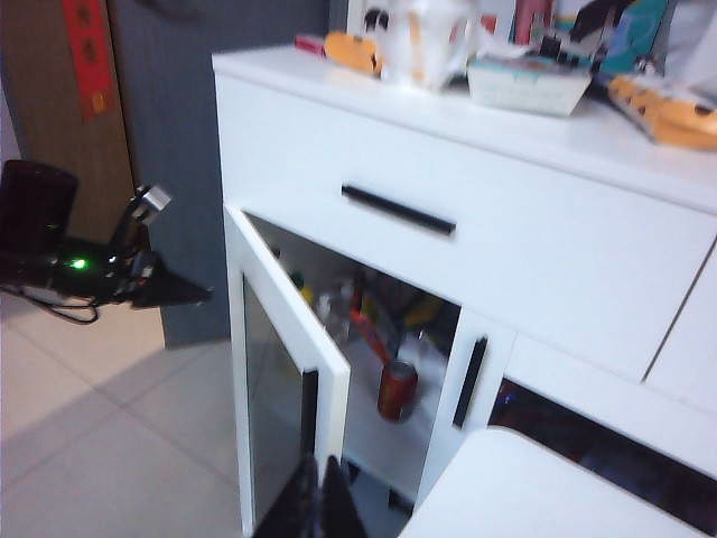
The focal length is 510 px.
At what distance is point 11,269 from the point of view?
475mm

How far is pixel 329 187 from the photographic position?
25.25 inches

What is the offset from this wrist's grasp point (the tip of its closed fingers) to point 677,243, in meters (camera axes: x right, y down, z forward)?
(0.279, -0.058, 0.347)

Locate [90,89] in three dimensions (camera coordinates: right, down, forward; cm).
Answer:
(-97.8, -63.5, 182.3)

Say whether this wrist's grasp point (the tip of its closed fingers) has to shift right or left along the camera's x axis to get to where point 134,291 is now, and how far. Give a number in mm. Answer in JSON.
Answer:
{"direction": "left", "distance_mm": 226}

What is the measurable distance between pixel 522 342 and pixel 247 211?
42.7 centimetres

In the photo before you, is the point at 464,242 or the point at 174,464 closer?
the point at 464,242

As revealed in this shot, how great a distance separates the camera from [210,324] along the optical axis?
1741 millimetres

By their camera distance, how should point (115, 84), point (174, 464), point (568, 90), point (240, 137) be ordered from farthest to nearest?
point (115, 84) > point (174, 464) > point (240, 137) > point (568, 90)

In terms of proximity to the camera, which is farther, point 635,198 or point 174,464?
point 174,464

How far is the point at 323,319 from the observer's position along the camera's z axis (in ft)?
3.375

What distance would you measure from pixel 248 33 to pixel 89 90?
86.0cm

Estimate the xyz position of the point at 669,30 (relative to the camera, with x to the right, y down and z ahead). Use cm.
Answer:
(46.8, -36.4, 78.4)

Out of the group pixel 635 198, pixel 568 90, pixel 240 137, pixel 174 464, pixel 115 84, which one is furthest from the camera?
pixel 115 84

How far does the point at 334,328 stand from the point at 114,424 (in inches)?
32.86

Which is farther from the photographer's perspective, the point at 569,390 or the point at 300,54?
the point at 300,54

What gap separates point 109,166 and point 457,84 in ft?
5.818

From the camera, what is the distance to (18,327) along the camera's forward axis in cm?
175.3

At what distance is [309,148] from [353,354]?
0.570 metres

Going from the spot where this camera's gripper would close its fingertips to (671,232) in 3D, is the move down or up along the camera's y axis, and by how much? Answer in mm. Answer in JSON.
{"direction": "up", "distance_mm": 67}

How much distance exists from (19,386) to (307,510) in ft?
5.953

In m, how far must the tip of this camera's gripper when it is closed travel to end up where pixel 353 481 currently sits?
1.291

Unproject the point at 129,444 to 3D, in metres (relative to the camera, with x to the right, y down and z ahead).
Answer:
(-0.649, 0.488, 1.412)

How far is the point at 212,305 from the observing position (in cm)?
170.4

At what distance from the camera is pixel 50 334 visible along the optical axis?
5.713 feet

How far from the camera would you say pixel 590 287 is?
1.645ft

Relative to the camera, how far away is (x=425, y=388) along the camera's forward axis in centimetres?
102.6
